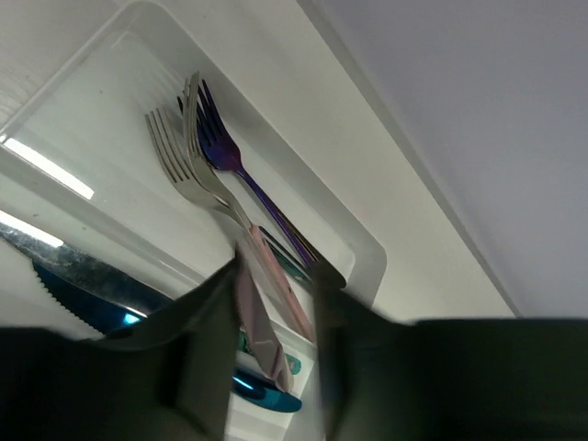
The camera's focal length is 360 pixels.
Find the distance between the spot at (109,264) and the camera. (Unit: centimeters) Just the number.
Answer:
19.4
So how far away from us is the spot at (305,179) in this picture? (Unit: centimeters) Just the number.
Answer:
27.4
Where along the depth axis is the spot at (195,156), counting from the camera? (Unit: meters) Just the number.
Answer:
0.215
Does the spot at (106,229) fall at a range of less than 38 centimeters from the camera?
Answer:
yes
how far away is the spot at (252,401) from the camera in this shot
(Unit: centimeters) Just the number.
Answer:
25.4
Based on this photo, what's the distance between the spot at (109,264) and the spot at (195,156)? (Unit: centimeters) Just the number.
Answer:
7.7
